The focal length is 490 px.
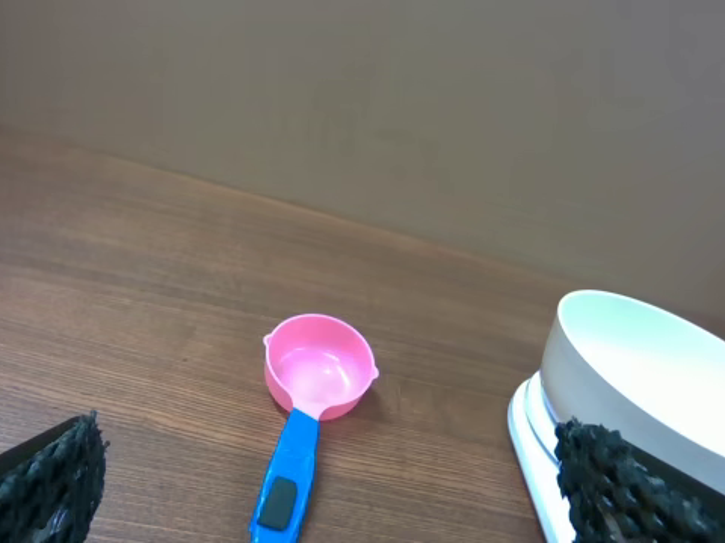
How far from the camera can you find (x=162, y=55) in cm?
53.3

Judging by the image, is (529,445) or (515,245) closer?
(529,445)

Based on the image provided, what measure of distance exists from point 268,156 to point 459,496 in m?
0.435

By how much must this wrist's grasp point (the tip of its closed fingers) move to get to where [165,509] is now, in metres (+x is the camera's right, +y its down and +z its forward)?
(-0.095, 0.086, 0.146)

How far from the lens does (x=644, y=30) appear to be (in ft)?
1.709

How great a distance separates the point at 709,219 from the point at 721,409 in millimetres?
356

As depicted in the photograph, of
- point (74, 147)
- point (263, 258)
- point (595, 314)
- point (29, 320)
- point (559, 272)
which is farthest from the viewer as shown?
point (559, 272)

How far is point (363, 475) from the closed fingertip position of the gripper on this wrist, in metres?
0.220

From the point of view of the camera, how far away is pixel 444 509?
0.294 meters

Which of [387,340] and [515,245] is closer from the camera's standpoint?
[387,340]

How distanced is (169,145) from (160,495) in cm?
44.8

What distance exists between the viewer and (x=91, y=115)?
562 millimetres

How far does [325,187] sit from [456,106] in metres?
0.181

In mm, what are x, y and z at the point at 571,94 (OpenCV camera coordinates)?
(232, -197, 553)

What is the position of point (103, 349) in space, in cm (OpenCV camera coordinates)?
(-17.2, 5.2, 31.7)

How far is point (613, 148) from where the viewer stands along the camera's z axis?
0.582 metres

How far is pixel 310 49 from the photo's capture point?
53.2 centimetres

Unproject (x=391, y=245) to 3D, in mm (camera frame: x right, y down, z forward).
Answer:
(34, -32, 593)

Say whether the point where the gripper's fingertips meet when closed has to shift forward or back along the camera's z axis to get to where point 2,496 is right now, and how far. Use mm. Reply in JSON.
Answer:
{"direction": "back", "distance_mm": 30}

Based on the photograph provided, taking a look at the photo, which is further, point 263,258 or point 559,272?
point 559,272

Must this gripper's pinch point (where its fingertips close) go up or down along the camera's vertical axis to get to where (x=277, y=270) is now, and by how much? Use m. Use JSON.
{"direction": "up", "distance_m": 0.035}

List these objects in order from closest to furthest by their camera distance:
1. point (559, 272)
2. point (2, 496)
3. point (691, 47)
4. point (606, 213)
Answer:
point (2, 496) < point (691, 47) < point (606, 213) < point (559, 272)

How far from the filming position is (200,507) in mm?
248

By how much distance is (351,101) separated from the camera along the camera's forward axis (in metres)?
0.559

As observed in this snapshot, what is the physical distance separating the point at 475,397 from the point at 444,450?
0.070 m

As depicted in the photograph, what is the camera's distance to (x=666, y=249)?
64.5cm

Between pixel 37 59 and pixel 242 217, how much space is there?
0.295 meters
